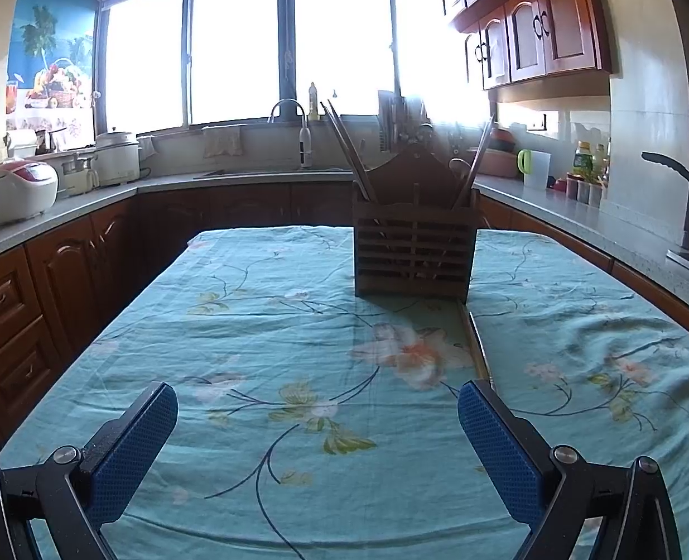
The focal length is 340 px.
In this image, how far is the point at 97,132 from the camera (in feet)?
5.708

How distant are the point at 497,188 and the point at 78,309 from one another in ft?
5.015

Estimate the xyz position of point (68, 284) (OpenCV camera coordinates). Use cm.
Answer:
(-90.3, 1.2, 86.7)

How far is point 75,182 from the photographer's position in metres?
1.288

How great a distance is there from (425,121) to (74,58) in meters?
2.183

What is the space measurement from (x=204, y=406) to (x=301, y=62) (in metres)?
2.097

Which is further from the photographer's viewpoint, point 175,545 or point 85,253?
point 85,253

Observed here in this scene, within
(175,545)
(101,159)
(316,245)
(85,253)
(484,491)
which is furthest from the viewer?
(101,159)

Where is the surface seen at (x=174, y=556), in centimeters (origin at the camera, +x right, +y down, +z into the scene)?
(-8.3, 14.3, 11.8)

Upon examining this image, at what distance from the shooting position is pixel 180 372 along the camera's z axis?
0.264 meters

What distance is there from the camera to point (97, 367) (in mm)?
253

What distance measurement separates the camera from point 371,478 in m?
0.181

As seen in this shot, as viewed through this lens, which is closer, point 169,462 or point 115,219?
point 169,462

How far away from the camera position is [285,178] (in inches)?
52.54

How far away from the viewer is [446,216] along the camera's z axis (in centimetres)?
37.1

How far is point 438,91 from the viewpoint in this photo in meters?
1.868

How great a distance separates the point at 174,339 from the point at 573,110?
1.699 m

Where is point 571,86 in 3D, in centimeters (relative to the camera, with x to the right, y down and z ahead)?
(93.0, -76.6, 99.8)

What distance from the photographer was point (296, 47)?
1.740 metres

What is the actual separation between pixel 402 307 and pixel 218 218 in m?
1.191

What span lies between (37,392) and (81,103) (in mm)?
1869

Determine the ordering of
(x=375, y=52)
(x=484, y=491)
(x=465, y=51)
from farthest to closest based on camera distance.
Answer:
1. (x=375, y=52)
2. (x=465, y=51)
3. (x=484, y=491)
